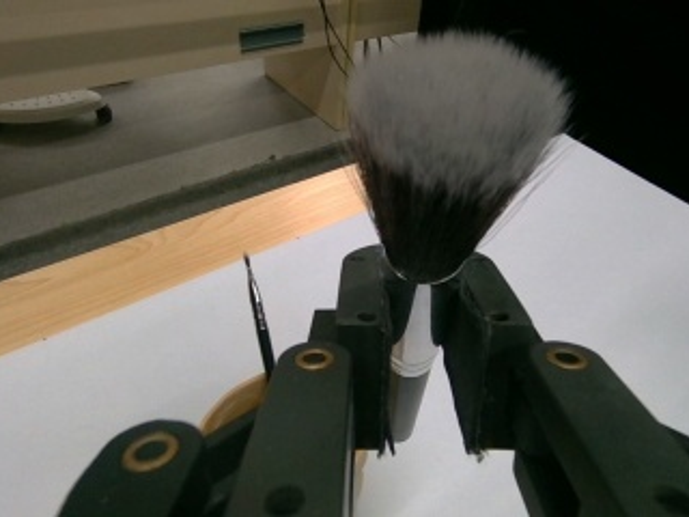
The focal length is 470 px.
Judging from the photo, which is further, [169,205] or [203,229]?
[169,205]

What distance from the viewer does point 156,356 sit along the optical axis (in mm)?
322

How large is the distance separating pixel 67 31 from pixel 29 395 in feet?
3.68

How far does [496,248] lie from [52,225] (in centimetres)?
129.3

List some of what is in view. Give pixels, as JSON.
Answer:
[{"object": "makeup brush", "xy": [438, 184]}]

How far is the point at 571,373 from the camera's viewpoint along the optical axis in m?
0.07

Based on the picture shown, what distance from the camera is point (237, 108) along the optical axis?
6.038 feet

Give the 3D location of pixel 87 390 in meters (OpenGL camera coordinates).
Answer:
(-0.162, -0.084, -0.301)

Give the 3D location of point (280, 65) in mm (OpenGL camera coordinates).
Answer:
(-258, 791, -1928)

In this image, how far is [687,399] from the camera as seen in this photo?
0.32 meters

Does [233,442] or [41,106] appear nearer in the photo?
[233,442]

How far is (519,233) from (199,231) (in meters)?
0.30

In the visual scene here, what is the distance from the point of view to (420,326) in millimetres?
95

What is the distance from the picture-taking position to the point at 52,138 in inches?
63.29

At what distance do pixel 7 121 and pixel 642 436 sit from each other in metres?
1.89

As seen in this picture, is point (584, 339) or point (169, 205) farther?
point (169, 205)

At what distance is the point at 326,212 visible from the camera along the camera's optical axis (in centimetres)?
47.5

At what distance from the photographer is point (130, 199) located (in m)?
1.41
